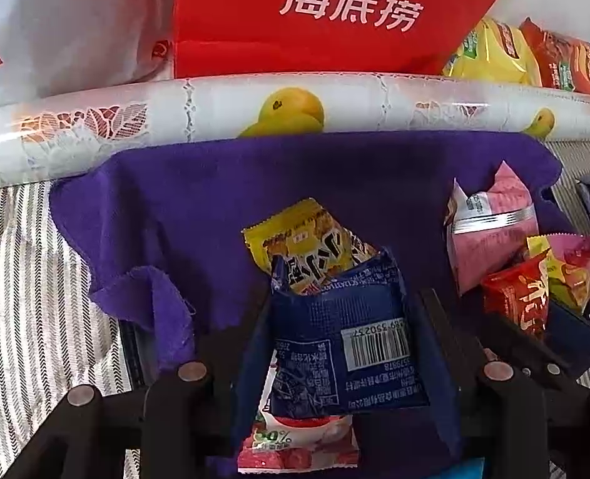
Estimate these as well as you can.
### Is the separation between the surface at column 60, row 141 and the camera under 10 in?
Yes.

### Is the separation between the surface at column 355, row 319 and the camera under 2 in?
No.

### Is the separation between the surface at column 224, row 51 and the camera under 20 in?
Yes.

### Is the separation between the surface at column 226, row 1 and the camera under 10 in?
Yes.

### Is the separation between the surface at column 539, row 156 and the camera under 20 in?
Yes.

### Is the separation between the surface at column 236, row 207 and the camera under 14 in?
Yes.

